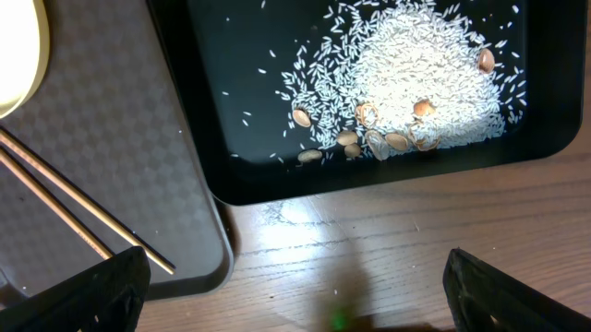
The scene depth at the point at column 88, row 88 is 11 in.
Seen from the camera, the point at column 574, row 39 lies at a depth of 8 in.
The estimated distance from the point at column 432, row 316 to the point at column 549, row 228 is 5 in.
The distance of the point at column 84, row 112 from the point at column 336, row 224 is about 10 in.
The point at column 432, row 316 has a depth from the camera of 12 in.
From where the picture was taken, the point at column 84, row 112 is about 11 in away.
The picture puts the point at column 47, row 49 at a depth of 10 in.
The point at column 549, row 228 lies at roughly 11 in from the camera.
